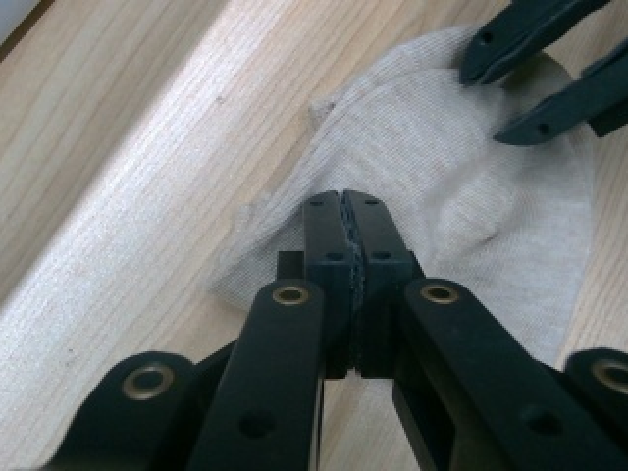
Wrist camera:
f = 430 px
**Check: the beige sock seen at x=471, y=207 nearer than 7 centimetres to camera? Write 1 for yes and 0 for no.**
0

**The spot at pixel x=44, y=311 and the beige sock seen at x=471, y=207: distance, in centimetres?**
11.3 centimetres

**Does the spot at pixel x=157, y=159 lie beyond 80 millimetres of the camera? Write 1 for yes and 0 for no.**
1

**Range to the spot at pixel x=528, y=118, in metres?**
0.103 metres

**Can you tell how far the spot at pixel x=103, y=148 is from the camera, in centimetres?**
12.1 centimetres

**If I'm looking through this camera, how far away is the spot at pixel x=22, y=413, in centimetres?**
10.5 centimetres

